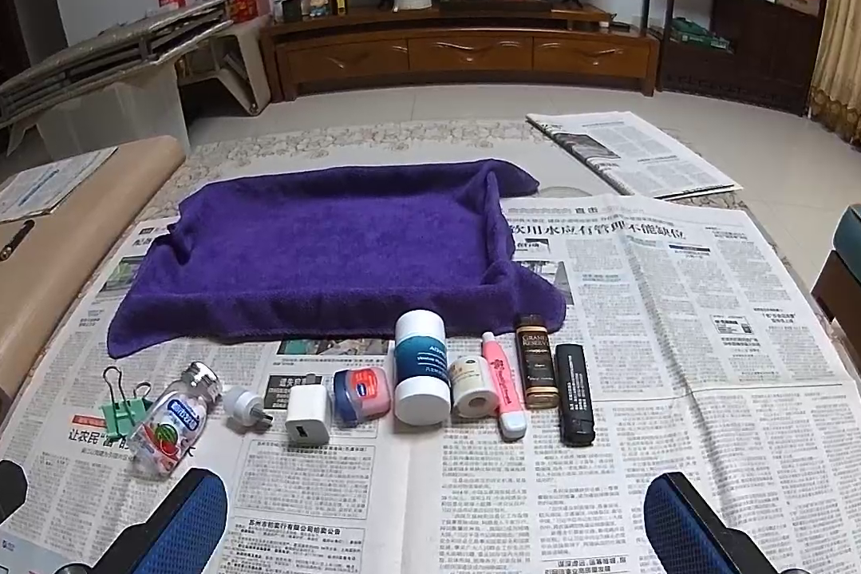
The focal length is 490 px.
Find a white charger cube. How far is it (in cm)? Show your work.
Location: (306, 416)
Opposite edges: (308, 384), (308, 447)
Size in pixels = 447 - 384 = 63 px
Actual size: about 4.2 cm
Distance = focal length * actual size / size in pixels = 490 * 4.2 / 63 = 32.7 cm
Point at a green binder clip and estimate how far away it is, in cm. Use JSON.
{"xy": [124, 409], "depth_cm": 33.2}
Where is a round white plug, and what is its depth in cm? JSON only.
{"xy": [247, 405], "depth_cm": 31.1}
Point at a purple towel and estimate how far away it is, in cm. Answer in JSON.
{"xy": [338, 252], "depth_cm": 45.2}
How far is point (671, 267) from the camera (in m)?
0.424
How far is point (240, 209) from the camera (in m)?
0.516
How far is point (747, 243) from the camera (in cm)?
45.4
